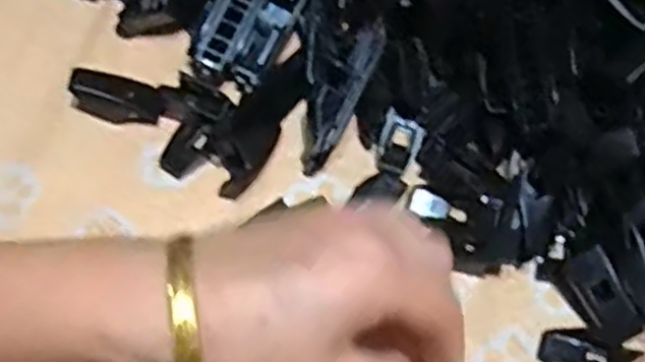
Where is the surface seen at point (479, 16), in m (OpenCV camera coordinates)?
(0.077, -0.078, 0.356)

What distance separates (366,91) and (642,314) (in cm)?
16.3

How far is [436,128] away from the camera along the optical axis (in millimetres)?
346

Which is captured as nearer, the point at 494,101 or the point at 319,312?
the point at 319,312

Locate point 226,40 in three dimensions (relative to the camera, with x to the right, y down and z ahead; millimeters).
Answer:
(-46, -67, 362)

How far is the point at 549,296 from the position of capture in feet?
1.030

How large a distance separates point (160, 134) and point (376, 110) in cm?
10.6

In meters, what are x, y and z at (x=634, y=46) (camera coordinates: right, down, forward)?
(0.140, -0.059, 0.324)

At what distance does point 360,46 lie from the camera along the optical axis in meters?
0.348

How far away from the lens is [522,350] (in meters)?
0.294

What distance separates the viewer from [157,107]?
0.363m

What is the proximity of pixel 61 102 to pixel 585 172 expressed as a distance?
0.250 meters

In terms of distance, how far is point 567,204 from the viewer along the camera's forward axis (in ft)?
1.011

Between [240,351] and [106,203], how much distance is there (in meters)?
0.143

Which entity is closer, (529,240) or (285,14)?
(529,240)

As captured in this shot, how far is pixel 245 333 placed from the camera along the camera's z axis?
0.217 metres

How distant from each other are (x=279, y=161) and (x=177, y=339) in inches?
5.65

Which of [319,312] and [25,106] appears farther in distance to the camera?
[25,106]

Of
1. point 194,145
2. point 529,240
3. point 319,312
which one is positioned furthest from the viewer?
point 194,145

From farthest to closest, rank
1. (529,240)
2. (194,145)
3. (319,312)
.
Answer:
1. (194,145)
2. (529,240)
3. (319,312)

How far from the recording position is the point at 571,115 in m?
0.324

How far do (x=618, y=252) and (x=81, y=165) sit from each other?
0.246 m

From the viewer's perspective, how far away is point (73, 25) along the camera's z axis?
1.315 ft
